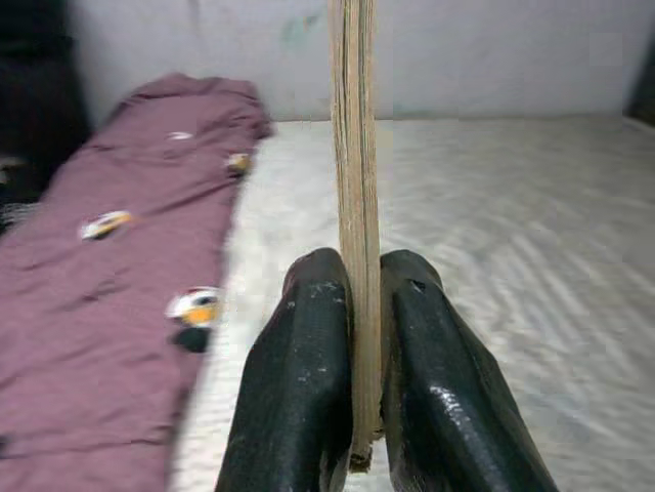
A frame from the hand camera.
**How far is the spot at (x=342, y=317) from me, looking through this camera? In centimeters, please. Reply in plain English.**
In this image, the depth of the spot at (x=342, y=317) is roughly 6.8cm.

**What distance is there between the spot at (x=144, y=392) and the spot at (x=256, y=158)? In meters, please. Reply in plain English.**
The vector from the spot at (x=144, y=392) to the spot at (x=256, y=158) has a length of 0.736m.

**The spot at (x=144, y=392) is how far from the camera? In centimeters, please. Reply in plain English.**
The spot at (x=144, y=392) sits 46.6cm from the camera.

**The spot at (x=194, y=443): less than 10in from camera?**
No.

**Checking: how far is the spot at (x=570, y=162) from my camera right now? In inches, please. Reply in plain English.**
In this image, the depth of the spot at (x=570, y=162) is roughly 41.6in.

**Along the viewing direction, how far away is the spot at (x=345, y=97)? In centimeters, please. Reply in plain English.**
From the viewpoint of this photo, the spot at (x=345, y=97) is 8.4cm away.

